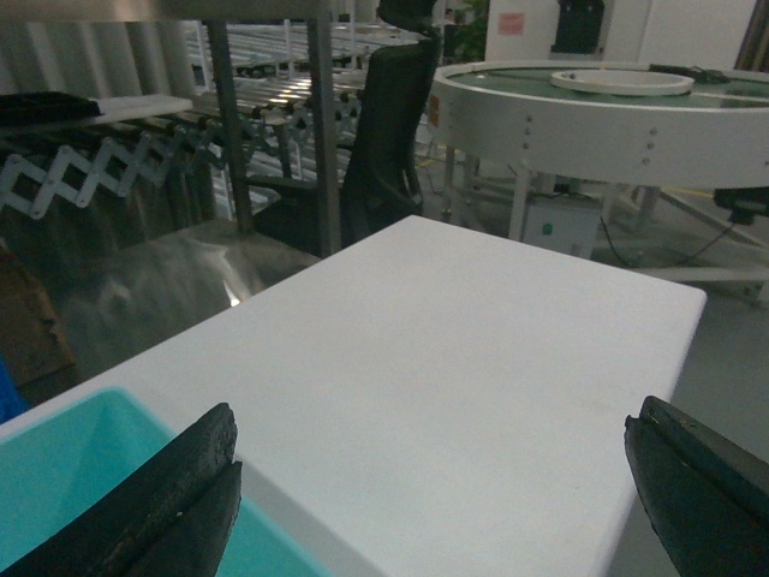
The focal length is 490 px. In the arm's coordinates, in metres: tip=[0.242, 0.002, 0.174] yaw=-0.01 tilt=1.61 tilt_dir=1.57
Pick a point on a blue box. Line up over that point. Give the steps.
Blue box: pixel (71, 480)
Where the gripper would land: below the image
Gap right in the image: about -0.229 m
Gap up in the image: about 0.154 m
Image right, in the arm's axes = (cos(yaw), sin(yaw)) = (cos(-0.01), sin(-0.01)) = (1.000, -0.010)
Image up, in the arm's axes = (-sin(yaw), cos(yaw)) = (0.010, 1.000)
Move = gap right * image right + gap up * image up = -0.229 * (1.000, -0.010) + 0.154 * (0.010, 1.000) = (-0.227, 0.156) m
Target = tip + move = (0.242, 0.002) + (-0.227, 0.156) = (0.015, 0.158) m
Length of the move = sqrt((-0.227)^2 + 0.156^2) = 0.275 m
Already lined up (within 0.02 m)? 0.275 >= 0.02, so no
